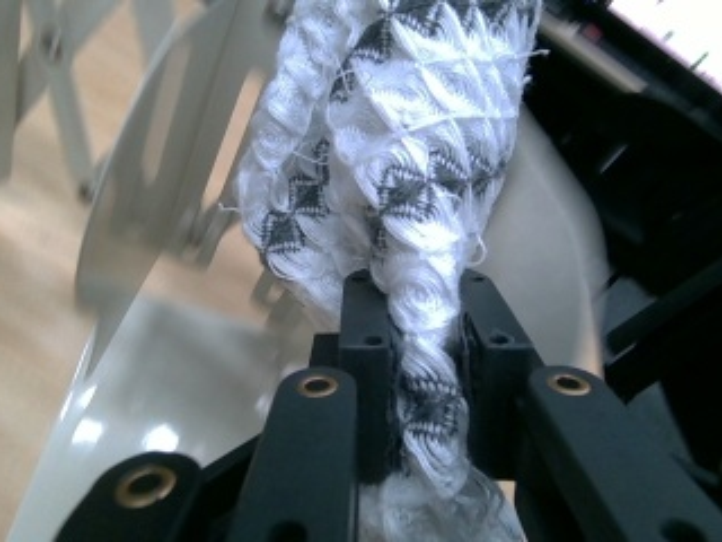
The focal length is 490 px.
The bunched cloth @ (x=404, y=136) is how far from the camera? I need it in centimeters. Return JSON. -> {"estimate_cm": 8.7}
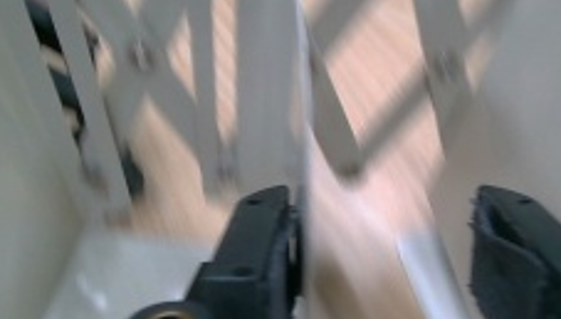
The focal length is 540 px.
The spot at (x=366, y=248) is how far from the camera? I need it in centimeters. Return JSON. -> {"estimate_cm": 24.2}
